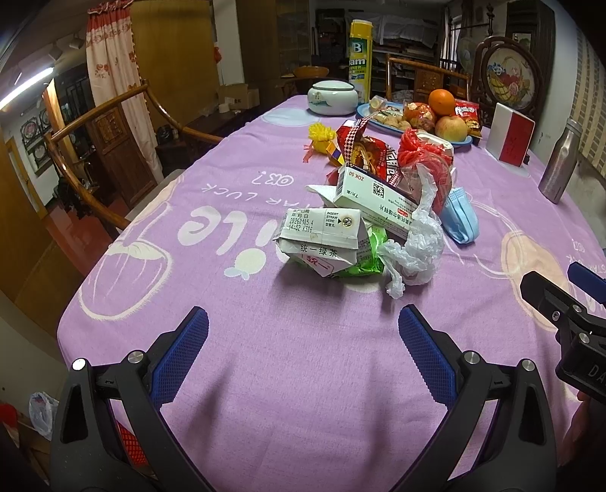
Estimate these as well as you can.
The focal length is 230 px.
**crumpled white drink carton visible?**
yes

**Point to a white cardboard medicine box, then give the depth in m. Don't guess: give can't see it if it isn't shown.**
column 373, row 201, 0.20 m

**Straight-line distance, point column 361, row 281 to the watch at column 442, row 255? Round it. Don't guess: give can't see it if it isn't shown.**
can't see it

